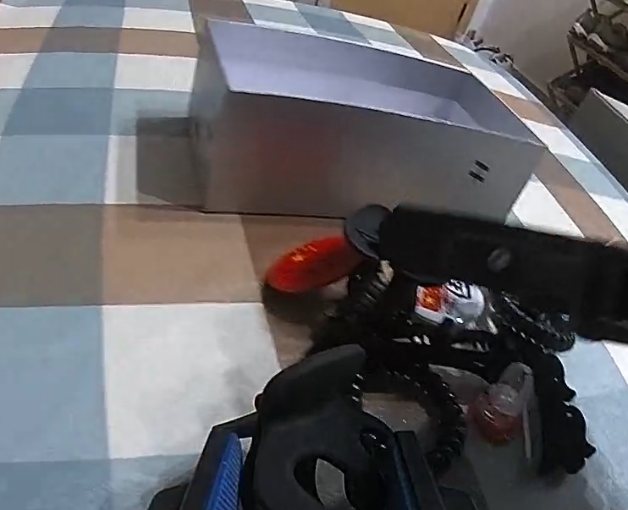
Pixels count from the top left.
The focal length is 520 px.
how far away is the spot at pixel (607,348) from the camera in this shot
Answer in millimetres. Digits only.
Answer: 260
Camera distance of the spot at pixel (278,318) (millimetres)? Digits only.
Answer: 206
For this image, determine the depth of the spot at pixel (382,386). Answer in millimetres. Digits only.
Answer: 195
